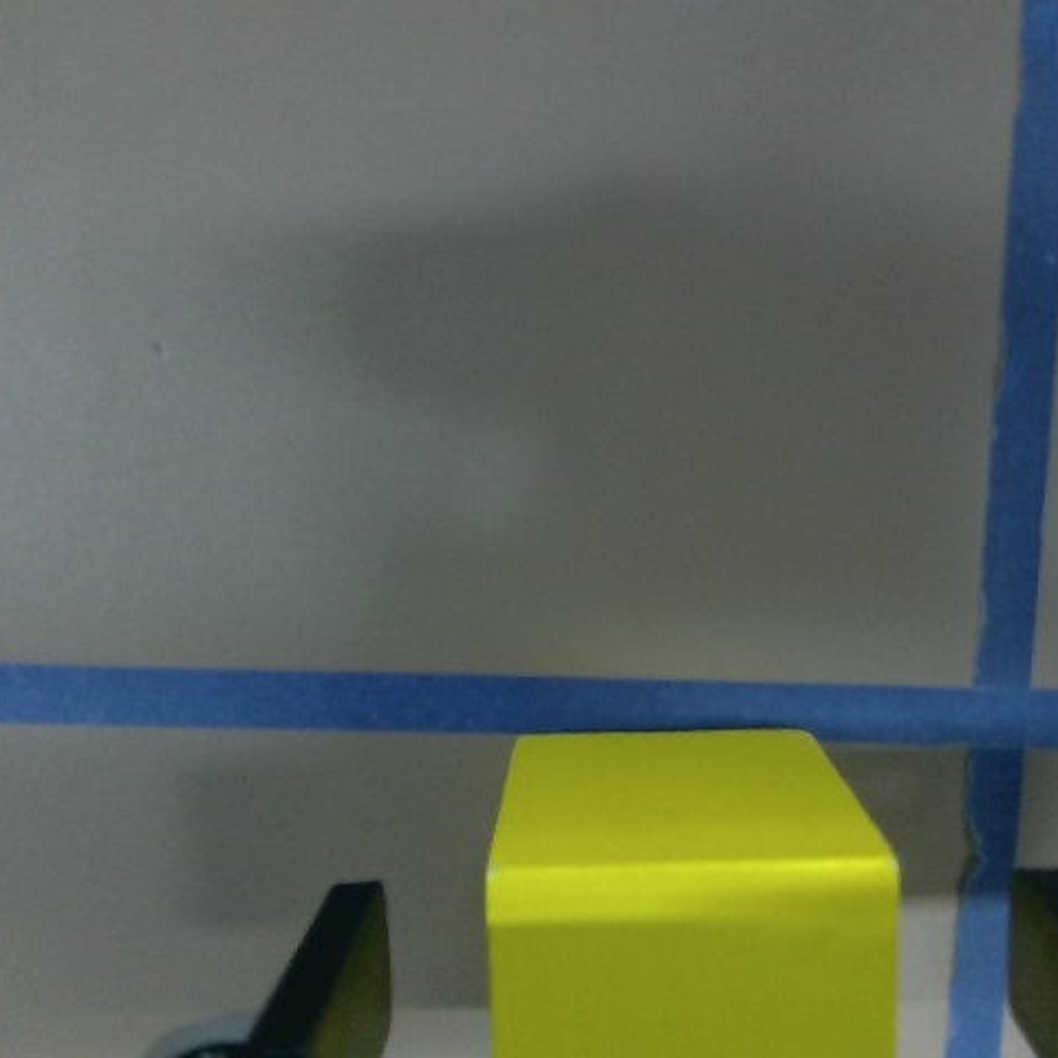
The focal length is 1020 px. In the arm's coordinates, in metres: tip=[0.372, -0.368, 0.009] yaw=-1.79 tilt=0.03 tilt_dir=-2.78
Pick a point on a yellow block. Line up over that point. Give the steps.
Yellow block: at (693, 884)
Where the gripper would land: (684, 864)
Error right in the image: about -0.003 m
Error up in the image: about 0.023 m
Image right, in the arm's axes = (cos(yaw), sin(yaw)) = (cos(-1.79), sin(-1.79)) = (-0.217, -0.976)
Image up, in the arm's axes = (-sin(yaw), cos(yaw)) = (0.976, -0.217)
Move = error right * image right + error up * image up = -0.003 * (-0.217, -0.976) + 0.023 * (0.976, -0.217) = (0.023, -0.002) m
Target = tip + move = (0.372, -0.368) + (0.023, -0.002) = (0.395, -0.370) m
Distance to move = sqrt(0.023^2 + (-0.002)^2) = 0.023 m
Lined up before the move (within 0.02 m)? 0.023 >= 0.02, so no
